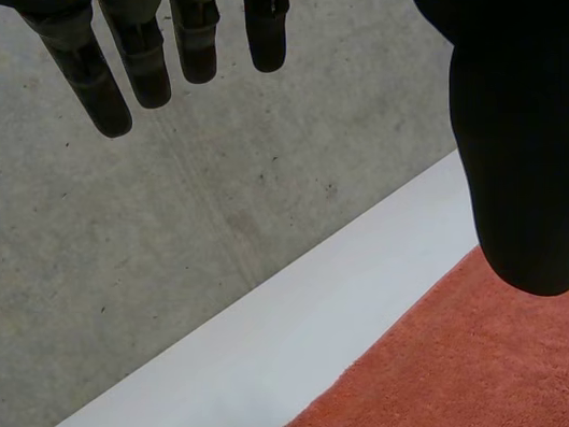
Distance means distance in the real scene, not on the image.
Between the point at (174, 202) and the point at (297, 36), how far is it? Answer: 0.361 metres
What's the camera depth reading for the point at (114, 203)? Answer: 0.592 metres
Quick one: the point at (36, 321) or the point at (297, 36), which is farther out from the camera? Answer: the point at (297, 36)
